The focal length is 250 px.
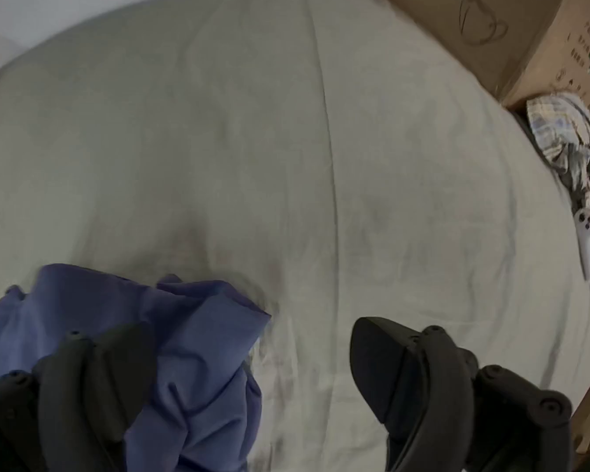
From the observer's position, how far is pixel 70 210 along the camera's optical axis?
0.583ft

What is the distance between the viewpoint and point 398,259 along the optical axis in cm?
20.4

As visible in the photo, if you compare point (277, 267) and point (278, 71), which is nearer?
point (277, 267)

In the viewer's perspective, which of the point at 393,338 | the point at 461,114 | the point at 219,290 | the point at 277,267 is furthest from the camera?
the point at 461,114

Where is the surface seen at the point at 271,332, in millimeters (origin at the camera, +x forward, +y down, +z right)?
(174, 70, -15)

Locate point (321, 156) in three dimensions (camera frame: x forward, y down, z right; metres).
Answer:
(0.231, -0.075, 0.027)

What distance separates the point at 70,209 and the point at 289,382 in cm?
25.6

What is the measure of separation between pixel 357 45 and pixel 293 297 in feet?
1.305

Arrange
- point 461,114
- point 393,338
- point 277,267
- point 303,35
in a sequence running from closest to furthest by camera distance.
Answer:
point 393,338 < point 277,267 < point 461,114 < point 303,35

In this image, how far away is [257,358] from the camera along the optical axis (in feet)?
0.544

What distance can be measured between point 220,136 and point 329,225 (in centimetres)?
13.7

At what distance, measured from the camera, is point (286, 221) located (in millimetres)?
203

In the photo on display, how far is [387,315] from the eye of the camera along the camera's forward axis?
18.7cm

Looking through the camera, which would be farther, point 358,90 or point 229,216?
point 358,90

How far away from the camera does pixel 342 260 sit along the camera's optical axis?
19.8cm

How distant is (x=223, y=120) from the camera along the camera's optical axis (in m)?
0.234

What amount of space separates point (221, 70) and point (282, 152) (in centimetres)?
16.1

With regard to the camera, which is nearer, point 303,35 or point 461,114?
point 461,114

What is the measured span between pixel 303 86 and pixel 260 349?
282mm

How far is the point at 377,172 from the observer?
0.232 meters

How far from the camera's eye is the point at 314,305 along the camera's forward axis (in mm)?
184

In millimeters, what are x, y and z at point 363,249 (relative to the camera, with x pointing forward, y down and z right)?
(203, 12, 57)

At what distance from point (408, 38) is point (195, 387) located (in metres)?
0.625
